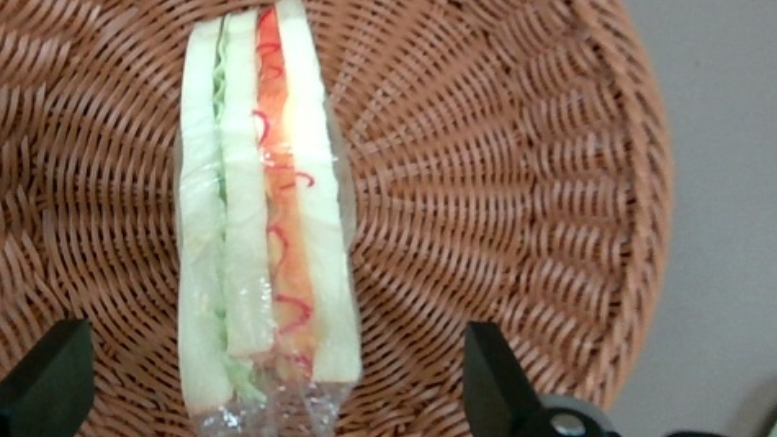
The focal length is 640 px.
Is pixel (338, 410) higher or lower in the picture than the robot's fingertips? lower
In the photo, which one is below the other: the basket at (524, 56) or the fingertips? the fingertips
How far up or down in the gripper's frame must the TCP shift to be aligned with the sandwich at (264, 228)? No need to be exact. 2 cm up
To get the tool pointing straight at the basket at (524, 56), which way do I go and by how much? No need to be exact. 10 cm right, 6 cm up
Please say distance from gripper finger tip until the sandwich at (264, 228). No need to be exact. 3 cm
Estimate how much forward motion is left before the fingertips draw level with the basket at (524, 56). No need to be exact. 12 cm
